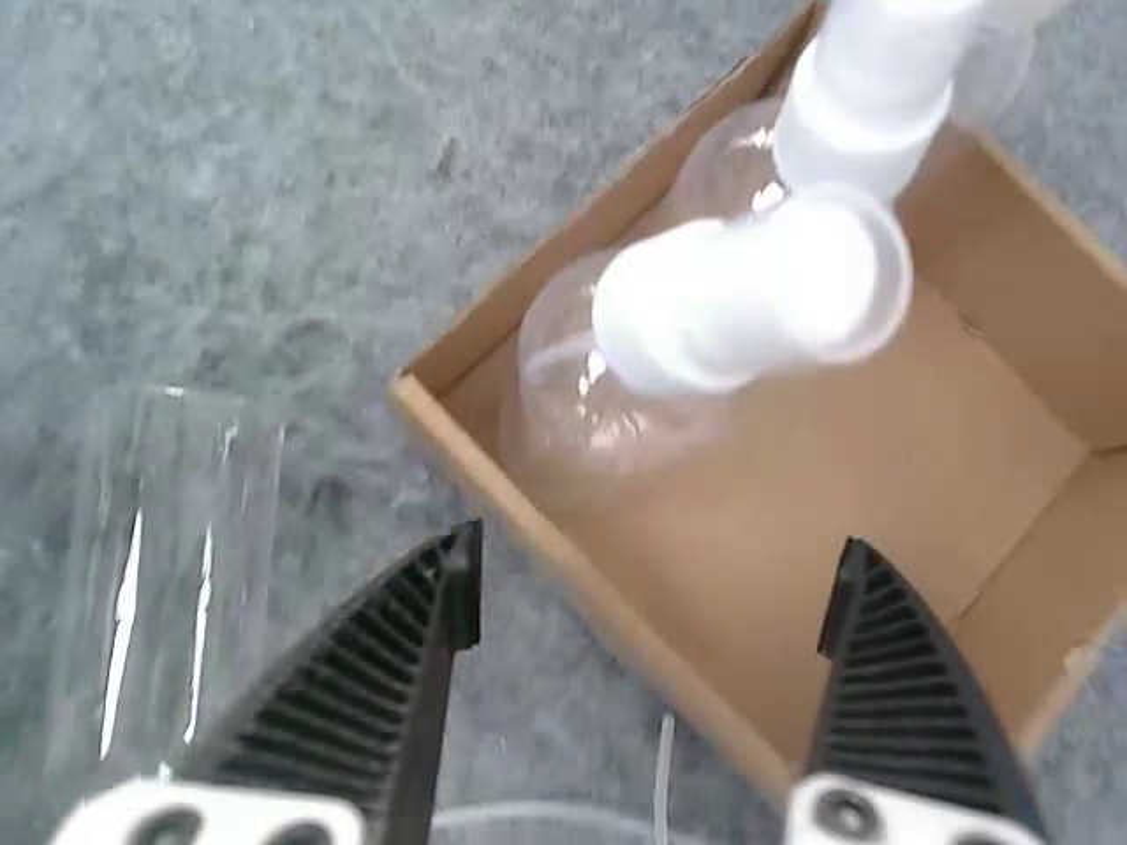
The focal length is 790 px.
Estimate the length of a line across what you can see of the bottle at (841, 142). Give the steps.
Real size ≈ 2.5 cm
Edges: (787, 90), (895, 194)
Size in the image = sqrt((895 - 787)^2 + (194 - 90)^2) = 150 px
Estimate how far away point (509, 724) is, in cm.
21.3
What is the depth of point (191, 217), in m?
0.23
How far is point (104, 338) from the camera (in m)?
0.22
